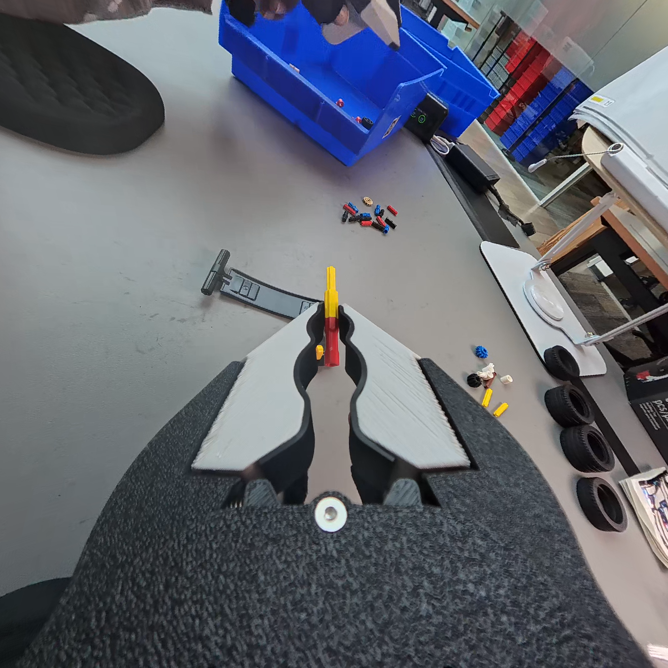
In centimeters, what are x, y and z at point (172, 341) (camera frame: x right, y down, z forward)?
(-9.9, 0.5, 17.2)

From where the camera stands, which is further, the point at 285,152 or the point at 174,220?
the point at 285,152

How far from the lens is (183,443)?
6.8 cm

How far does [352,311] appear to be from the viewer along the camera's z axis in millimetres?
124

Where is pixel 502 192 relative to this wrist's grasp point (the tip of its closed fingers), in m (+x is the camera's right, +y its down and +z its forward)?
(1.795, -1.492, 2.832)

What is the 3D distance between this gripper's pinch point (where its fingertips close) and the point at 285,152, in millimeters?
266

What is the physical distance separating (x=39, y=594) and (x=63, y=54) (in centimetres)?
34.9

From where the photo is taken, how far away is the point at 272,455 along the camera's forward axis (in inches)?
2.58

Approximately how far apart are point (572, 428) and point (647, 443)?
0.606 ft

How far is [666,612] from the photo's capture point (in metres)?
0.24

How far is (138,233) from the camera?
0.20 metres

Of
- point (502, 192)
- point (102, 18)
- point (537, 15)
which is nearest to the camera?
point (102, 18)

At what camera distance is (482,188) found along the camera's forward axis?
1.781 ft

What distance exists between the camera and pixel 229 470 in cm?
6.3

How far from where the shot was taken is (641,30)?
8.850ft

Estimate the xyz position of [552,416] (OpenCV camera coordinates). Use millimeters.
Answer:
(235, 89, 302)

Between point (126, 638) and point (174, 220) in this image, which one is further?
point (174, 220)

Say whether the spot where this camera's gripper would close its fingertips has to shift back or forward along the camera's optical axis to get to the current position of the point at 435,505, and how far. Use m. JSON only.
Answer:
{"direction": "back", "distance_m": 0.094}

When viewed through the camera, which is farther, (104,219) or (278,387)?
(104,219)

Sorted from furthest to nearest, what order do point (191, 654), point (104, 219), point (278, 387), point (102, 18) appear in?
point (102, 18), point (104, 219), point (278, 387), point (191, 654)

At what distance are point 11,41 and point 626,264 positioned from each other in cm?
192.6

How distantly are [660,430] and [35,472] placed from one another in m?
0.61

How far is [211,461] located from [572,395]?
38.3 centimetres

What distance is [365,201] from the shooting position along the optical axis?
0.34 metres

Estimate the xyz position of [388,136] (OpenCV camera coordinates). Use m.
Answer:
(0.091, -0.328, 0.466)

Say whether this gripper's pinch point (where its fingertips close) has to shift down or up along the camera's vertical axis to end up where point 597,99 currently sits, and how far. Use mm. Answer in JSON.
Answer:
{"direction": "up", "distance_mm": 288}

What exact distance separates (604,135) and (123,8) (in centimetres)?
51.1
